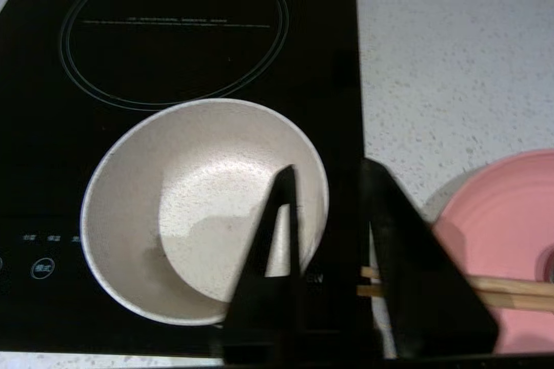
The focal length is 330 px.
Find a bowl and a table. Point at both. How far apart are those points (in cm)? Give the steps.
Bowl: pixel (204, 210), depth ≈ 20.9 cm
Table: pixel (491, 77), depth ≈ 26.8 cm
Offset across the image ≈ 23.9 cm
Depth offset = 26.8 - 20.9 = 5.9 cm
Distance = √(offset across the image² + depth offset²) = √(23.9² + 5.9²) = 24.6 cm
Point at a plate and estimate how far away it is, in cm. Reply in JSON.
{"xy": [532, 231], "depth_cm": 20.3}
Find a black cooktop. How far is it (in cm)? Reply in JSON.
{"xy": [56, 154], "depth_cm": 23.5}
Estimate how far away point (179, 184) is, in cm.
21.3
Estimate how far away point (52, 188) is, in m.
0.223
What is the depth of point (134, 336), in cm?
18.0
